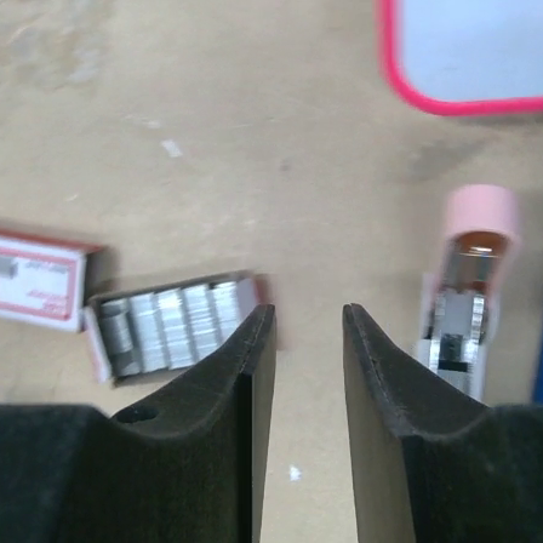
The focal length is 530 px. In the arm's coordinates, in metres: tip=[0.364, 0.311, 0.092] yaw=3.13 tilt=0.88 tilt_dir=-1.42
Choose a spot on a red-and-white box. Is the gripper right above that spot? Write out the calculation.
Red-and-white box: pixel (16, 270)
Going straight down, the gripper lands at: (346, 290)
Error right in the picture: about -0.146 m
Error up in the picture: about 0.007 m
Picture right, in the arm's axes = (cos(yaw), sin(yaw)) = (cos(3.13), sin(3.13)) = (-1.000, 0.012)
Picture up, in the arm's axes = (-sin(yaw), cos(yaw)) = (-0.012, -1.000)
Move = error right * picture right + error up * picture up = -0.146 * (-1.000, 0.012) + 0.007 * (-0.012, -1.000) = (0.146, -0.009) m
Goal = tip + move = (0.364, 0.311) + (0.146, -0.009) = (0.510, 0.302) m
Distance to move = sqrt(0.146^2 + (-0.009)^2) = 0.146 m
Lined up (within 0.02 m)? 0.146 >= 0.02, so no
